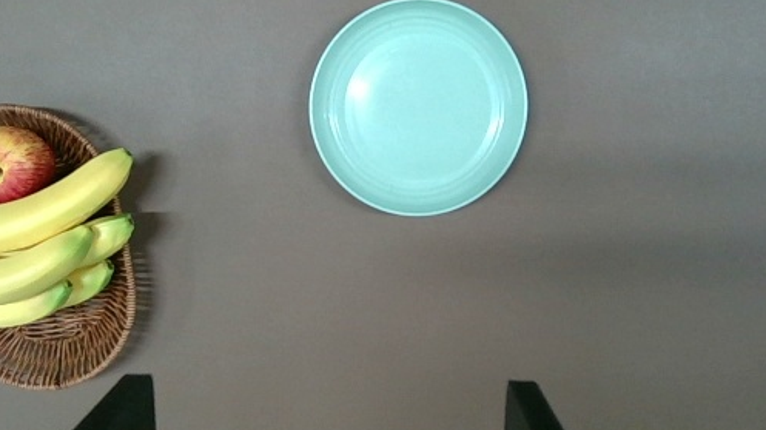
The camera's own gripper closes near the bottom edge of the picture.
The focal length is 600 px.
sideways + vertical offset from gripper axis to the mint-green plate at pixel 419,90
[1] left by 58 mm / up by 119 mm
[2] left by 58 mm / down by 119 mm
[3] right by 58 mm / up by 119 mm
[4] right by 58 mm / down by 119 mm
[3] right by 58 mm / up by 119 mm
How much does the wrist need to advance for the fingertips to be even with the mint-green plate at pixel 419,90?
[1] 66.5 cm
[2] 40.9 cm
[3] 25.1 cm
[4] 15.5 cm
[2] 40.9 cm
